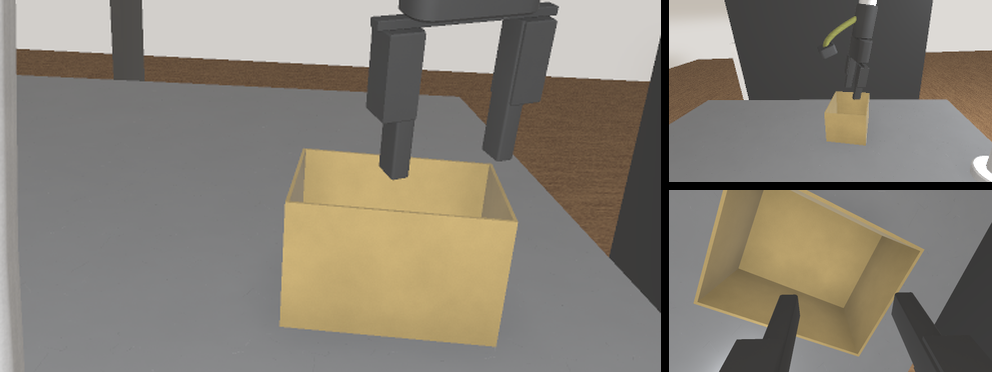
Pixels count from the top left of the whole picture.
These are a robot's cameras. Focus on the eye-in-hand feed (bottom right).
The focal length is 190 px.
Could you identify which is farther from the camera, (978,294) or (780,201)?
(978,294)

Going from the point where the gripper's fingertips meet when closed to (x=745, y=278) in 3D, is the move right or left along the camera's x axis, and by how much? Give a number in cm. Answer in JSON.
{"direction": "left", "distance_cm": 10.4}

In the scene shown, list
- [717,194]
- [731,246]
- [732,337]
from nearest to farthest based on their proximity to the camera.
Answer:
[731,246], [717,194], [732,337]

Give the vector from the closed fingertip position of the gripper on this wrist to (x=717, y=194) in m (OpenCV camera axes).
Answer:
(-0.128, -0.106, 0.063)

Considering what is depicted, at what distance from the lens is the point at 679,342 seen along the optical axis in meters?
0.26

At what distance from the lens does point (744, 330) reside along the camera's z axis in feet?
0.85

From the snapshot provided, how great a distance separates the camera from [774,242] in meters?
0.22

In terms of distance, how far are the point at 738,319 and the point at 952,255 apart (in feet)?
0.94

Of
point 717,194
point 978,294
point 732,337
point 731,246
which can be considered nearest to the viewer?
point 731,246

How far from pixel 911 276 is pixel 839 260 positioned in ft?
0.32

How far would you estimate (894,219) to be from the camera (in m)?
0.23

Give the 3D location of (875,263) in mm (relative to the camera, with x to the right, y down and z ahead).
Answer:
(50, -20, 215)

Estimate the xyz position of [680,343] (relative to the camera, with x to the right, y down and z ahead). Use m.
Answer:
(-0.198, 0.083, 0.257)

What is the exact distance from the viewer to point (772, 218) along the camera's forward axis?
0.689 ft

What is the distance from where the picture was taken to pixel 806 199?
0.21m

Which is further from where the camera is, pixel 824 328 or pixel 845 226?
pixel 845 226

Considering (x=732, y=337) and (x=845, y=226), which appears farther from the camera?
(x=732, y=337)

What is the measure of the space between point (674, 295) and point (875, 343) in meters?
0.27

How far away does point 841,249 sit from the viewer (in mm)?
228

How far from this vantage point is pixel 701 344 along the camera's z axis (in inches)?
10.27

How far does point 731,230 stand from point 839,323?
0.14 meters

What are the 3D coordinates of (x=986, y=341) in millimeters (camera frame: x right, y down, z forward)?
(408, 158, 508)

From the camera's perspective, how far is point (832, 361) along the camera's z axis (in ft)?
0.95

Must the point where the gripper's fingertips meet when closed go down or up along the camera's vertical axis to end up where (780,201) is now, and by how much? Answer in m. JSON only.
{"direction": "up", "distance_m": 0.101}

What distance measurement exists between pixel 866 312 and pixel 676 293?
22.5 cm

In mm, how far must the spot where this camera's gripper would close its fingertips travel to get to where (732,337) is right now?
198

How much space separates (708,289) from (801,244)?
104mm
